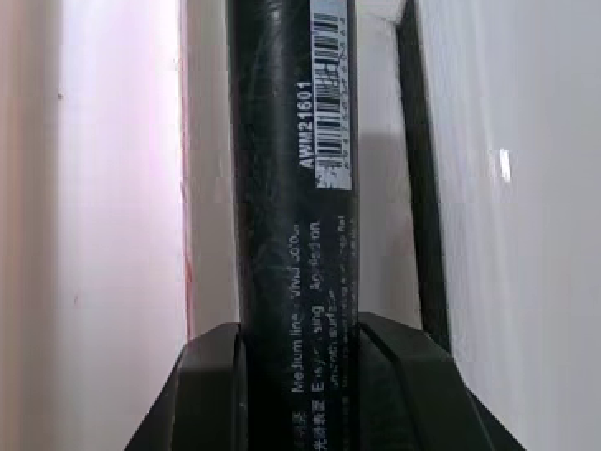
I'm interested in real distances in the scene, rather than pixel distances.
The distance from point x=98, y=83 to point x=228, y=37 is 5.7 cm.
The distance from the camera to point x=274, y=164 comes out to 9.2 cm.
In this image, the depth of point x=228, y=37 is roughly 9.8 cm.
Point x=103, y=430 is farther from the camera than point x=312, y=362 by 3.8 cm.
